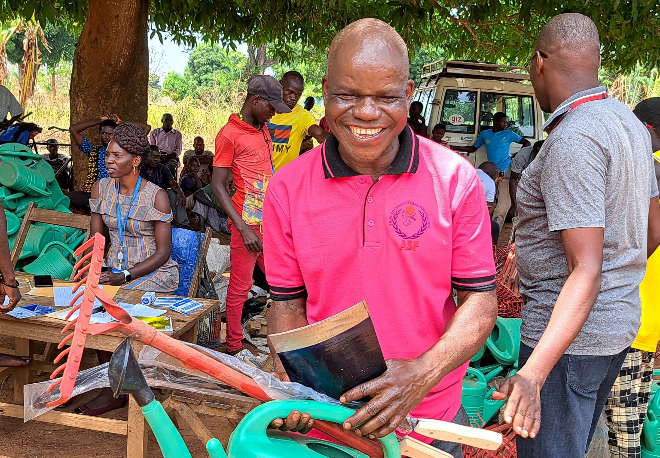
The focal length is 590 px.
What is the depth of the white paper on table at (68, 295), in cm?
297.7
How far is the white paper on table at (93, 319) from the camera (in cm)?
263.9
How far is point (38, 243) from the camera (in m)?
4.152
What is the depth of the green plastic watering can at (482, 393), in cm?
295.5
